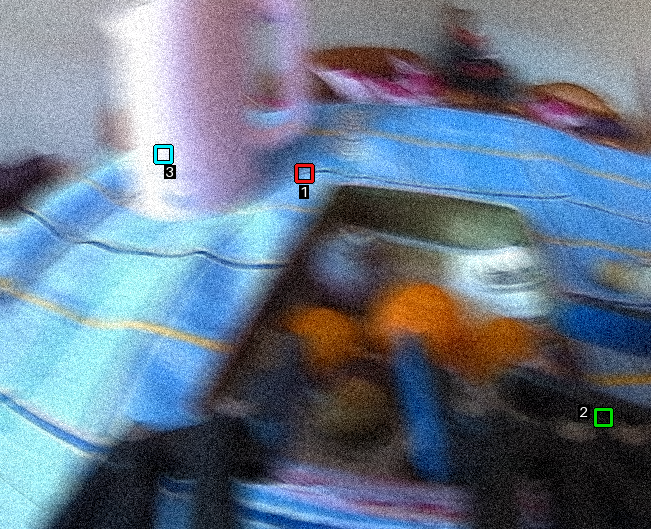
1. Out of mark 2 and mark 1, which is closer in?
mark 2
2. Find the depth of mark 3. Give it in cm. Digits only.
27.1
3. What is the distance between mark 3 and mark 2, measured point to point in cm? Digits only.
33.3
